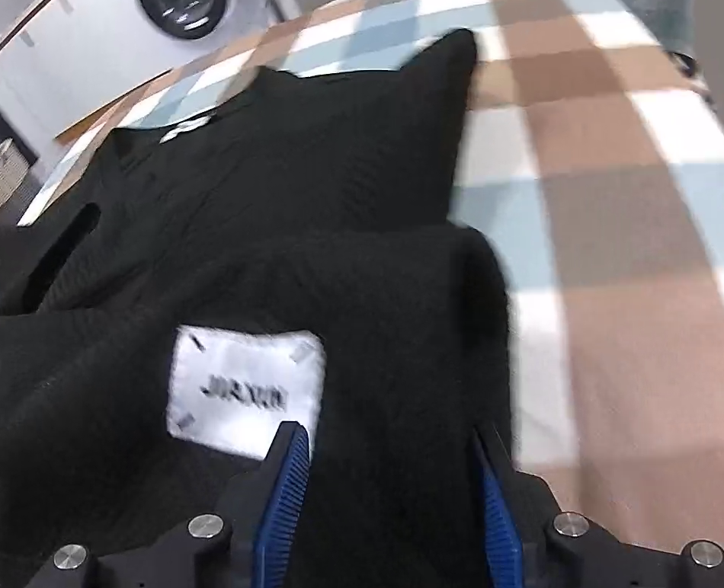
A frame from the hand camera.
**What's the camera's distance to the spot at (135, 526)?**
Approx. 15.0cm

**Where in the image can you see any cloth? If something is missing from the image, reply "n/a".**
(631, 225)

